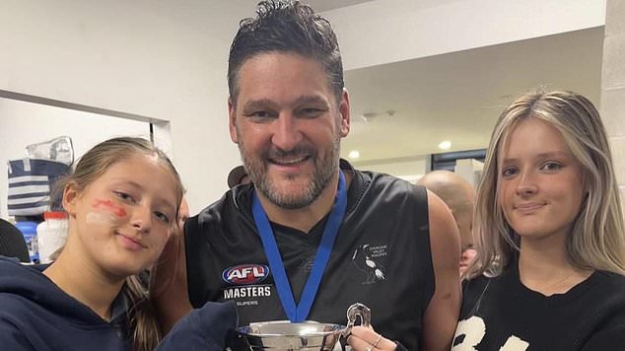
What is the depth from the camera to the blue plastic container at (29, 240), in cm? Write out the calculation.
Opposite edges: (30, 221), (31, 261)
Actual size across the line of sight ≈ 22.6 cm
Apparent size = √((31 - 30)² + (261 - 221)²) = 40 px
Focal length ≈ 540 px
Depth = focal length × actual size / apparent size = 540 × 22.6 / 40 = 305.1 cm
